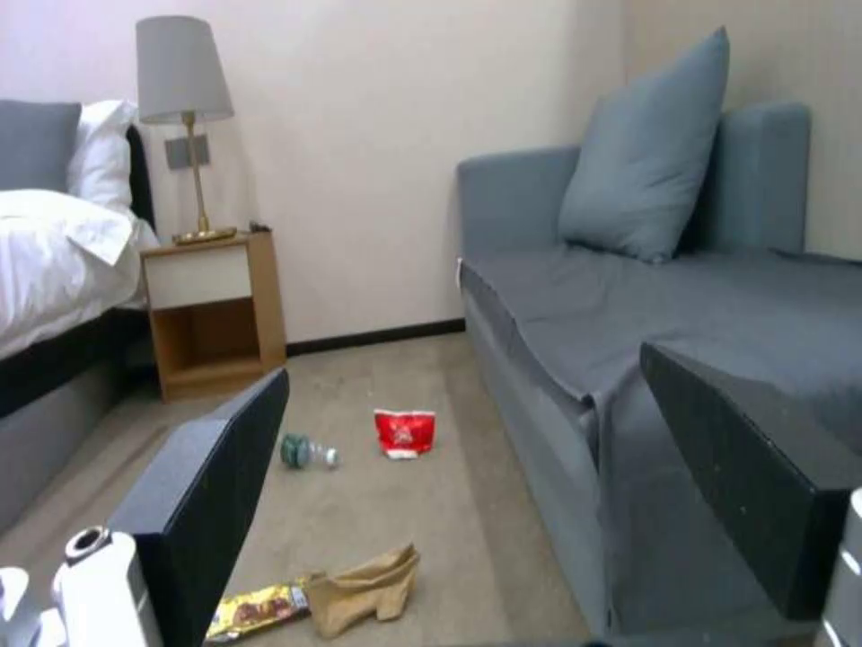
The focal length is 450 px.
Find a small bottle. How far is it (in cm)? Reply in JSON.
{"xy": [301, 452], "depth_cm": 113.7}
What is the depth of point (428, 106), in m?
1.89
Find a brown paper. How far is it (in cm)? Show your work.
Location: (378, 587)
Edges: (312, 613), (415, 576)
Size in the image = √((415 - 312)² + (613 - 576)²) = 109 px
Actual size ≈ 16.9 cm
Depth = focal length × actual size / size in the image = 450 × 16.9 / 109 = 69.8 cm
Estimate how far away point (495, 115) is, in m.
1.92
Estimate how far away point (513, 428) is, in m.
0.97
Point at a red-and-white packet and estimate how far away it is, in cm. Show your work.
Location: (405, 432)
Edges: (378, 434), (433, 436)
Size in the image = √((433 - 378)² + (436 - 434)²) = 55 px
Actual size ≈ 14.4 cm
Depth = focal length × actual size / size in the image = 450 × 14.4 / 55 = 117.8 cm
